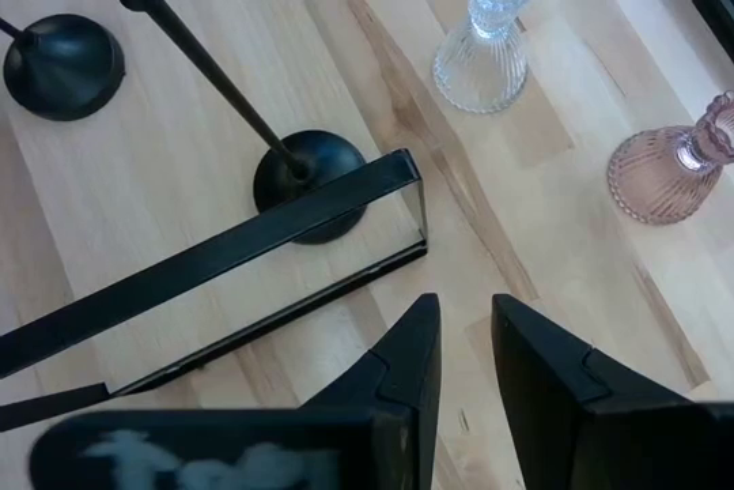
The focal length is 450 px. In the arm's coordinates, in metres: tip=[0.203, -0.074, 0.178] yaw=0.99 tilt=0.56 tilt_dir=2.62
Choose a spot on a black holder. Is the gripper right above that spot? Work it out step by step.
Black holder: pixel (64, 55)
Going straight down, the gripper lands at: (456, 334)
Error right in the picture ≈ -0.232 m
Error up in the picture ≈ 0.160 m
Picture right, in the arm's axes = (cos(yaw), sin(yaw)) = (cos(0.99), sin(0.99)) = (0.549, 0.836)
Picture up, in the arm's axes = (-sin(yaw), cos(yaw)) = (-0.836, 0.549)
Move = error right × picture right + error up × picture up = -0.232 × (0.549, 0.836) + 0.160 × (-0.836, 0.549) = (-0.261, -0.106) m
Goal = tip + move = (0.203, -0.074) + (-0.261, -0.106) = (-0.058, -0.180) m
Length of the move = √((-0.261)² + (-0.106)²) = 0.282 m
Lined up (within 0.02 m)? 0.282 ≥ 0.02, so no
